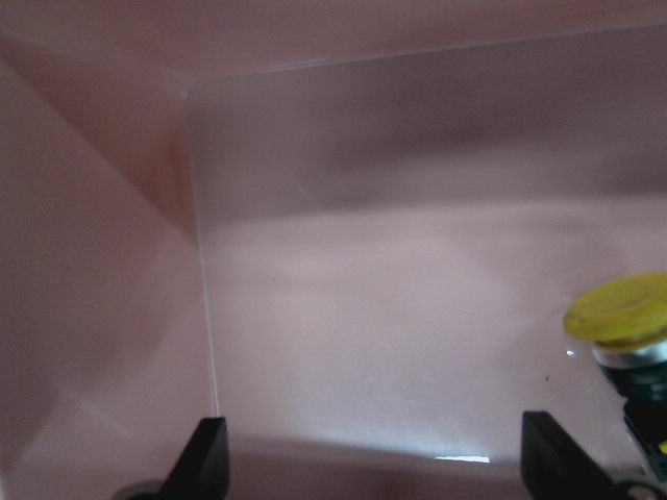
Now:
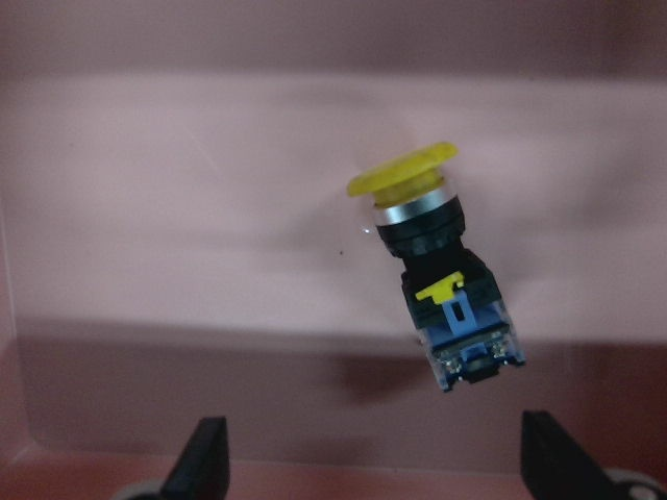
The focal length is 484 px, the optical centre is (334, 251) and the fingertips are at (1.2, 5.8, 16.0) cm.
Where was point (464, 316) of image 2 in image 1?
out of view
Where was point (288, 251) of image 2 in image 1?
[488, 376]
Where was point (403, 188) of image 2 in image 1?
[641, 334]
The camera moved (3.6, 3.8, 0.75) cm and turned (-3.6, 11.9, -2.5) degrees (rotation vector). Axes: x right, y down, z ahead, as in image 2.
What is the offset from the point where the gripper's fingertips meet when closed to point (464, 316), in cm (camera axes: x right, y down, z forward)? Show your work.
Match in image 1: out of view, so can't triangulate
Depth: about 15.3 cm
Right of the camera = (x - centre x) * depth / focal length = (464 - 334) * 15.3 / 484 = 4.1 cm
Down from the camera = (y - centre y) * depth / focal length = (316 - 251) * 15.3 / 484 = 2.1 cm
Offset = (right, down, depth) - fingertips = (4.1, 2.1, 15.3) - (1.2, 5.8, 16.0) = (2.9, -3.7, -0.7) cm
Between the fingers? no
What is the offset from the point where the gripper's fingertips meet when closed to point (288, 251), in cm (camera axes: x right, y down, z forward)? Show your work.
Match in image 1: (488, 376)
Lens distortion: small
Without the rotation = (488, 376) rotated by (3.6, -11.9, 2.5) degrees = (377, 344)
Disparity in y = 344 - 251 = 93 px
Pixels from centre = 344 - 251 = 93 px
Depth = (focal length * move down - pixels from centre * move ahead) / disparity = (484 * 3.8 - 93 * 0.75) / 93 = (1839.2 - 69.75) / 93 = 1769.45 / 93 = 19.0 cm
Right of the camera = (x - centre x) * depth / focal length = (288 - 334) * 19.0 / 484 = -1.8 cm
Down from the camera = (y - centre y) * depth / focal length = (251 - 251) * 19.0 / 484 = 0.0 cm
Offset = (right, down, depth) - fingertips = (-1.8, 0.0, 19.0) - (1.2, 5.8, 16.0) = (-3.0, -5.8, 3.0) cm
Between the fingers? no
